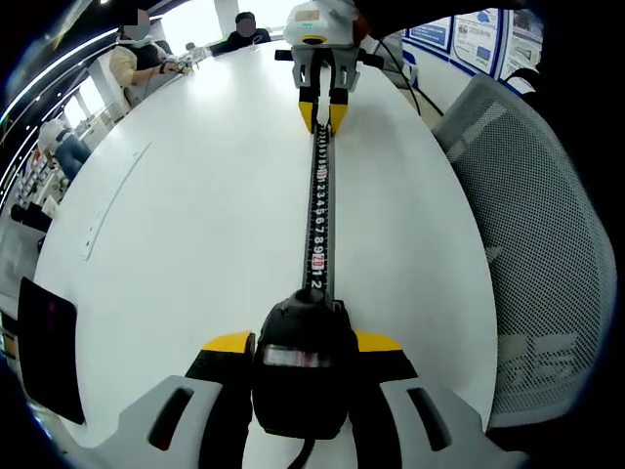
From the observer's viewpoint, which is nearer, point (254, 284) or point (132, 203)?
point (254, 284)

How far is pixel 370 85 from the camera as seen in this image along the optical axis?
0.382m

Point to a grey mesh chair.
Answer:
[527, 244]

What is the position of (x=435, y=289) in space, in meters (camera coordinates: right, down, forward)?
(0.122, 0.049, 0.167)

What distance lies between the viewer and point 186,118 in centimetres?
37.9

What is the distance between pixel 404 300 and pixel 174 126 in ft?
1.857

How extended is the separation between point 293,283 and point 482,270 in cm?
20.9

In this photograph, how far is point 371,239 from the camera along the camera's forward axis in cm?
19.6

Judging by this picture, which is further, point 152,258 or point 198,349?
point 152,258

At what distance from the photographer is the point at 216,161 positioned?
0.272 m

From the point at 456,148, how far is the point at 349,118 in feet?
0.629

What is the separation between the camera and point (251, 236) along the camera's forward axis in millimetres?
207

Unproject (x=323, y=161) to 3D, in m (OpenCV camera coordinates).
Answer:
(0.019, -0.095, 0.244)

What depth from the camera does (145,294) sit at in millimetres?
180

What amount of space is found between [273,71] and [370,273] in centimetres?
64.6

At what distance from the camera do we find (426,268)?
7.00 inches

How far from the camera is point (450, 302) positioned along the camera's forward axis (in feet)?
0.523

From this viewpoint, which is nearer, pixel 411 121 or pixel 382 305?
pixel 382 305
